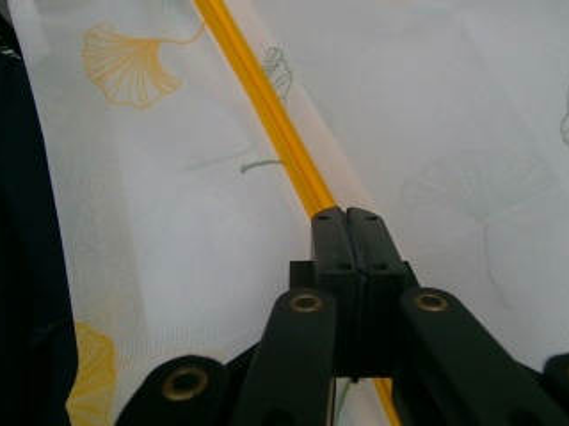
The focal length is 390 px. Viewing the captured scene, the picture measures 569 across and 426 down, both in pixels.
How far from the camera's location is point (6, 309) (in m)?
0.189

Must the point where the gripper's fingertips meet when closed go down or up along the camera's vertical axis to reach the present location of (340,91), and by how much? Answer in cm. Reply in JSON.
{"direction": "up", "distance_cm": 5.5}

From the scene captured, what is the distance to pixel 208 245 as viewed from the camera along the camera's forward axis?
5.29 inches

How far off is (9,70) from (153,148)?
0.184 meters

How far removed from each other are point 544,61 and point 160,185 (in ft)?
0.499

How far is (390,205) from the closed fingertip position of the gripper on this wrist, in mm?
31

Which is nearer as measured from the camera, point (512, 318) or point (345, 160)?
point (512, 318)

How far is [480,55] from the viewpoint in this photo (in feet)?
0.483

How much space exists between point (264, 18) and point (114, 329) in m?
0.139

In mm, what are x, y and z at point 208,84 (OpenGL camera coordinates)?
(-31, 53, -161)

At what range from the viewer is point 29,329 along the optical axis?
19.0 cm

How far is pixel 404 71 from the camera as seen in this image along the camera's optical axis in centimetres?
14.9

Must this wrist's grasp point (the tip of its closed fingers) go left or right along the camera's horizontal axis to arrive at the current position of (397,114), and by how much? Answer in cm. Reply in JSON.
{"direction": "right", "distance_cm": 2.6}

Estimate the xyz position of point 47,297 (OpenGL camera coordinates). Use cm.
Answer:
(-11.6, -4.2, -19.7)

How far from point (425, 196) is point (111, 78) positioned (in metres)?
0.139

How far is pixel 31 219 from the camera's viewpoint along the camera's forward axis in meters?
0.213

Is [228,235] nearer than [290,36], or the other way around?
[228,235]

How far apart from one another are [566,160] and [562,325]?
2.20 inches

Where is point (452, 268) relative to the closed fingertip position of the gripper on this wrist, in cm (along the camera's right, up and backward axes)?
(3.8, -1.2, -0.9)

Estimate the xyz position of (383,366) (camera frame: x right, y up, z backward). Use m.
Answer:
(0.020, -0.031, -0.077)

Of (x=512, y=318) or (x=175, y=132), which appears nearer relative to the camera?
(x=512, y=318)

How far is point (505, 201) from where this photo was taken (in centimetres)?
12.5

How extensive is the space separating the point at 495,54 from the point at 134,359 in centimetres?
17.2

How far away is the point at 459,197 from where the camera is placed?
0.128 metres

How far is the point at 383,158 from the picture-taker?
13.8cm
